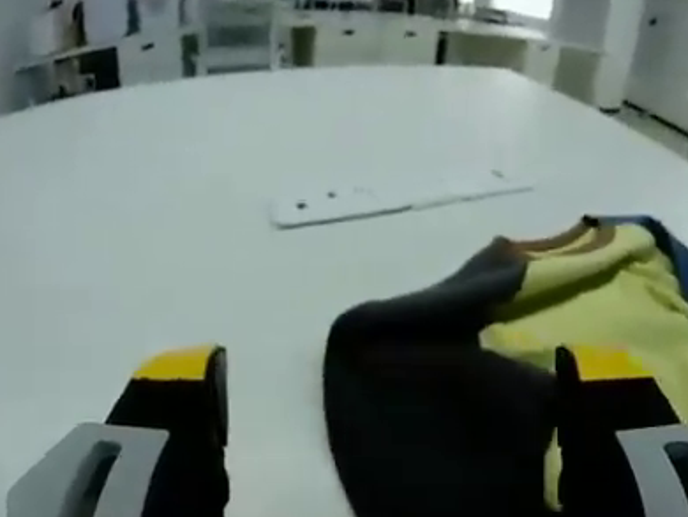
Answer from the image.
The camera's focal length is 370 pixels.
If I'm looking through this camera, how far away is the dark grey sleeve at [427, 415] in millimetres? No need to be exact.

183 mm

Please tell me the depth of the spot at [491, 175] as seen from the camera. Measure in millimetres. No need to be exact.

402 mm

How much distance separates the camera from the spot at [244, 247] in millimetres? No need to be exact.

305 mm

